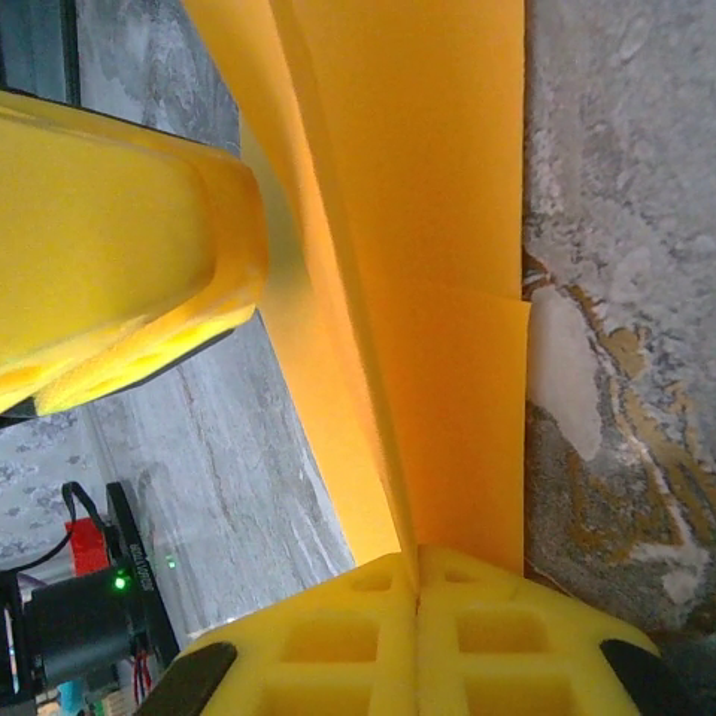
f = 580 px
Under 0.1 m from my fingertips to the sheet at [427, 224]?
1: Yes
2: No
1
